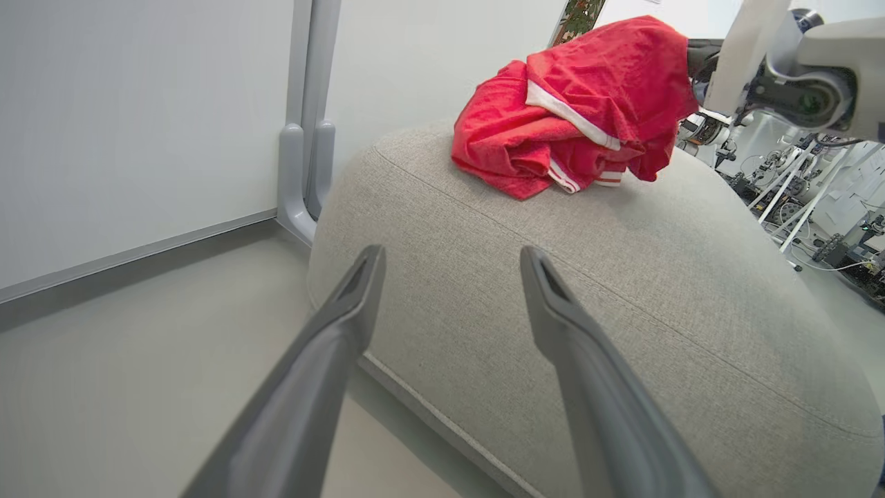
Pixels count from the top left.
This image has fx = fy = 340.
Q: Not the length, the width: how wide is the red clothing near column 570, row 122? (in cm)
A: approximately 14.2 cm
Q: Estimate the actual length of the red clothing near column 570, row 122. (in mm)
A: approximately 208 mm
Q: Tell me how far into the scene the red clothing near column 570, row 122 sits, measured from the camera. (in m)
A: approximately 0.297 m
